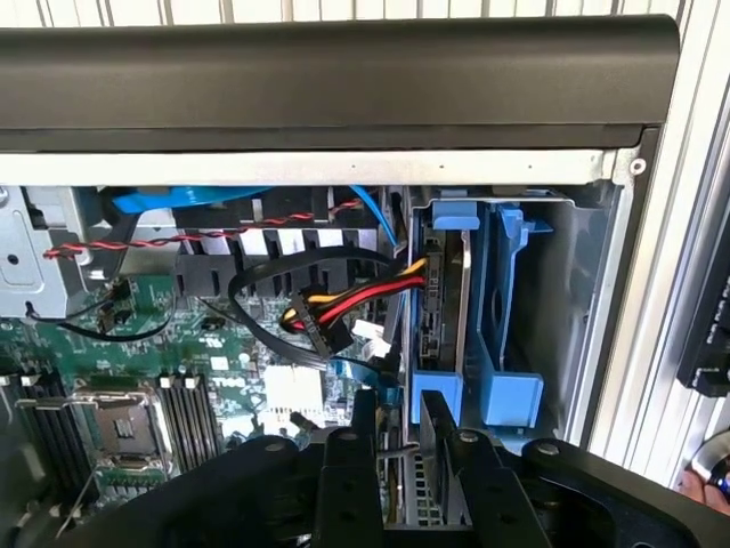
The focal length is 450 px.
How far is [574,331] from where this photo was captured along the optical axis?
188 millimetres

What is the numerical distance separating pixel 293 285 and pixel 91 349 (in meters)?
0.223

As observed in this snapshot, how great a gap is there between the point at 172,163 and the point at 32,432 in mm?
381

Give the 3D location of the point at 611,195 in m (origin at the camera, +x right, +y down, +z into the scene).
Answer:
(0.084, -0.028, 0.151)

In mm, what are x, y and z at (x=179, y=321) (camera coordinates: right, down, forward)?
(-143, 33, 346)

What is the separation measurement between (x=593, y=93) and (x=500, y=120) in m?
0.028

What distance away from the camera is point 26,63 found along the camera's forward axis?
0.139 meters

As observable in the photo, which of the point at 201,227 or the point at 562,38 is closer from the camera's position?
the point at 562,38

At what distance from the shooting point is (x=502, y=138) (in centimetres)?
13.9

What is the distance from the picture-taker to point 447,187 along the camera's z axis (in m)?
0.169

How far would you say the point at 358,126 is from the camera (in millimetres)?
140

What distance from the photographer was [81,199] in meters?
0.164

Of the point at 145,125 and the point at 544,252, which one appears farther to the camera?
the point at 544,252

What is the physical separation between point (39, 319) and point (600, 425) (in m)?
0.432

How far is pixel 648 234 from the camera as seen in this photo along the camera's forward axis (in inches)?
12.67

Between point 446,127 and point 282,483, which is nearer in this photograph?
point 282,483

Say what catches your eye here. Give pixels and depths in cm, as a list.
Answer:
- disk (440,297): 18.0 cm

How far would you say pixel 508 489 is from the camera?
83 mm
